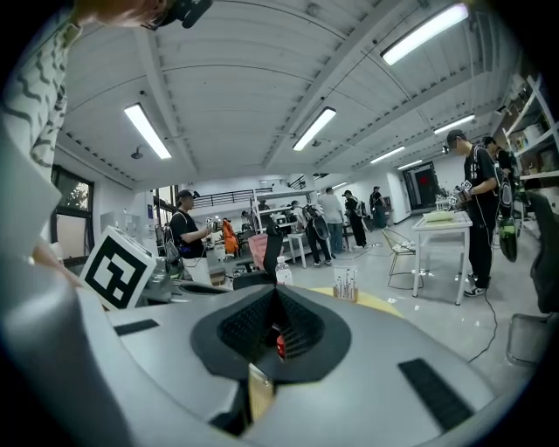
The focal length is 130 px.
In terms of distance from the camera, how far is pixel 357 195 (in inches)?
191.70

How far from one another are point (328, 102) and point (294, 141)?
4.032 ft

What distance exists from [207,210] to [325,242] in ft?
20.159

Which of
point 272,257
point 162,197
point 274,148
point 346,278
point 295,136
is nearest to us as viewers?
point 346,278

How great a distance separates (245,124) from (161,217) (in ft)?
17.066

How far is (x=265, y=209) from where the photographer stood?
3510mm

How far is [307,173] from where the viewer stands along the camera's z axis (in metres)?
4.209

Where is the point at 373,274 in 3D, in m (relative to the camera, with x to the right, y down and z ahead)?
(1.510, 0.849, 1.765)

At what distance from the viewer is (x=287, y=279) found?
50.9 cm

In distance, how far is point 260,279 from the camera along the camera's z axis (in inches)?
50.72

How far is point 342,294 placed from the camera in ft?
1.555

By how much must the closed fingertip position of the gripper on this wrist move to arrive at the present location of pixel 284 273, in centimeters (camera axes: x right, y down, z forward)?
(2.9, 15.8, 40.6)

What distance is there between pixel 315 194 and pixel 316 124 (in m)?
2.441

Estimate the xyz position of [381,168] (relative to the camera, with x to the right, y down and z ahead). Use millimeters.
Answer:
(3985, -2054, 4188)

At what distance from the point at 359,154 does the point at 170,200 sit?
8708 millimetres

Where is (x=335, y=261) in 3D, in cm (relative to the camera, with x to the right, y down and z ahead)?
(124.4, 87.4, 268.9)

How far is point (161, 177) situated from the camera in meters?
2.692

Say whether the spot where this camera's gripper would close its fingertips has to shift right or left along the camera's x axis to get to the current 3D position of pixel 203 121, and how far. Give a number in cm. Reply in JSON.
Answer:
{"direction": "left", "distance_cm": 120.4}

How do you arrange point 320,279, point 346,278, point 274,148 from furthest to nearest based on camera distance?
1. point 274,148
2. point 320,279
3. point 346,278

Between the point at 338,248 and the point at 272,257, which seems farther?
the point at 338,248

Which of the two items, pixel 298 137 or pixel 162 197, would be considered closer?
pixel 298 137

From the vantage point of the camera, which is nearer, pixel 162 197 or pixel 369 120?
pixel 369 120

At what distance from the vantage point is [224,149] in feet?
8.403

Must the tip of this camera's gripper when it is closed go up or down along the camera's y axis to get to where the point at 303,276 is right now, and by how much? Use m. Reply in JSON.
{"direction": "down", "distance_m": 0.983}

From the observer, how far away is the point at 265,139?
2524 millimetres

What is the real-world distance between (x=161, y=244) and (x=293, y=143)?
15.887ft

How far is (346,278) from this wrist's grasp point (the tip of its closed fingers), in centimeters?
49.6
